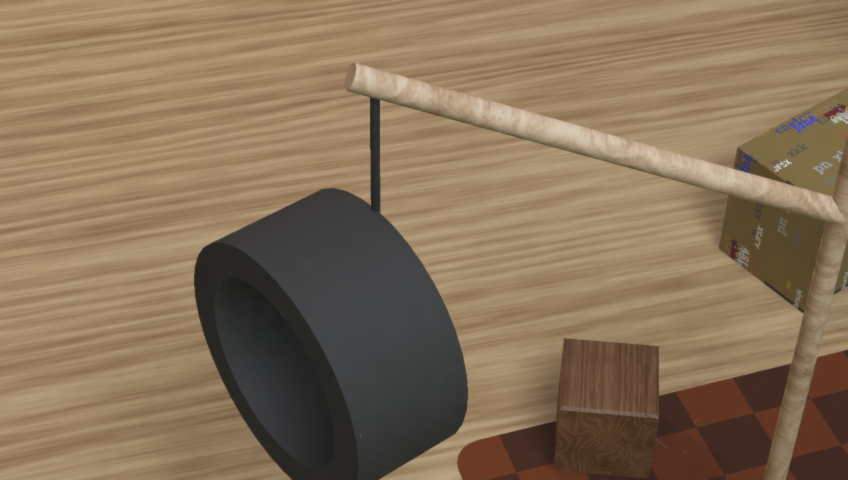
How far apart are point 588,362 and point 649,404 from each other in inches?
1.54

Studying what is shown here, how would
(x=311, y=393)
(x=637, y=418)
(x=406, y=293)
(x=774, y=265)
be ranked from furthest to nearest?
1. (x=774, y=265)
2. (x=637, y=418)
3. (x=311, y=393)
4. (x=406, y=293)

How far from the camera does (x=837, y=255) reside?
2.023ft

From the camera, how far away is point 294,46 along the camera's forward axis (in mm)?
1100

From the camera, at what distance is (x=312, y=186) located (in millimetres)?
995

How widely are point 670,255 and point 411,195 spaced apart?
159mm

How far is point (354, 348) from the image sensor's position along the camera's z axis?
547 millimetres

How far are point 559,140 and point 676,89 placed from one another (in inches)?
20.84

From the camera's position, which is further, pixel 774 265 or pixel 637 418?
pixel 774 265

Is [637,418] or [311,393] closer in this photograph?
[311,393]

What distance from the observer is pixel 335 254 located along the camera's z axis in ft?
1.83

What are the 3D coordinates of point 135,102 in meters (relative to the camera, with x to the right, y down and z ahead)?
(-0.185, -0.088, 1.053)

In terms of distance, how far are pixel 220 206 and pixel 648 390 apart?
0.30 meters

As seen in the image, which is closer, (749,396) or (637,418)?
(637,418)

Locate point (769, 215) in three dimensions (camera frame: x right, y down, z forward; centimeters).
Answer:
(19.1, -1.4, 90.9)

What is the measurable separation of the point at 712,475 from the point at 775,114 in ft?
1.01

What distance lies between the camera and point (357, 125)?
1.04m

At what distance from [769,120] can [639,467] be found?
0.32 meters

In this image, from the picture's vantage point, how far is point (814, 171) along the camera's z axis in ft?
2.92

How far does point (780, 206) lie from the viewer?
0.59m

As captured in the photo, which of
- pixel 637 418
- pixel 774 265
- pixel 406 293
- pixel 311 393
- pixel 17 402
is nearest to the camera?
pixel 406 293

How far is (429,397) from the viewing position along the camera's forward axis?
0.56 m

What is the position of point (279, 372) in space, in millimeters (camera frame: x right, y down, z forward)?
(-55, 51, 629)
